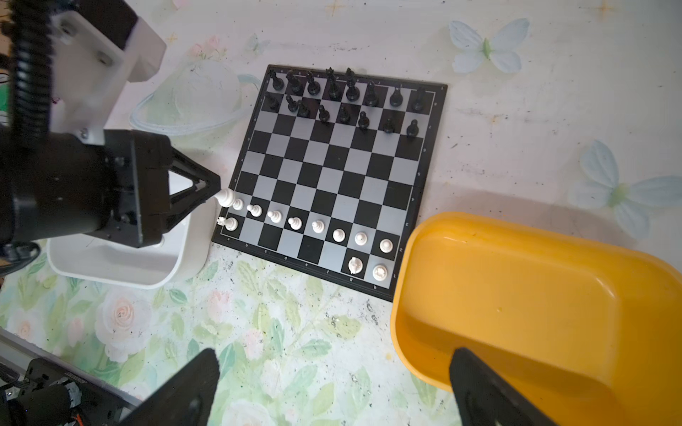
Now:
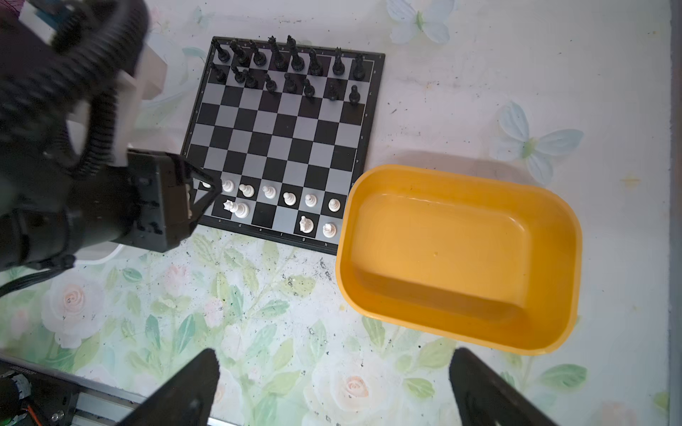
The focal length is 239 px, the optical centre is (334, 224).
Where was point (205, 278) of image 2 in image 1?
[247, 307]
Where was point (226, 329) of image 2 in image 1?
[265, 363]
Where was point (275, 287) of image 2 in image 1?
[317, 325]
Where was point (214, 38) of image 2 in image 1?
[270, 67]
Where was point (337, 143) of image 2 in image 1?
[391, 178]
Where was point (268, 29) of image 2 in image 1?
[323, 57]
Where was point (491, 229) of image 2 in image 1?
[568, 288]
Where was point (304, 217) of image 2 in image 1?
[354, 257]
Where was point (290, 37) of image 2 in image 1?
[349, 69]
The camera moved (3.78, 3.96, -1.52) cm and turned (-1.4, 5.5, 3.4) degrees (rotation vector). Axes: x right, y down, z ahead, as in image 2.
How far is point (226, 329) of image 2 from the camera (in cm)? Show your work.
In image 1: (265, 363)
Lens distortion: small, but non-square pixels can throw off triangulation
Depth by eye: about 34.2 cm
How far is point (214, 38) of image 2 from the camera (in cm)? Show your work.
In image 1: (270, 67)
Lens distortion: small, but non-square pixels can throw off triangulation
Depth by eye: about 39.0 cm
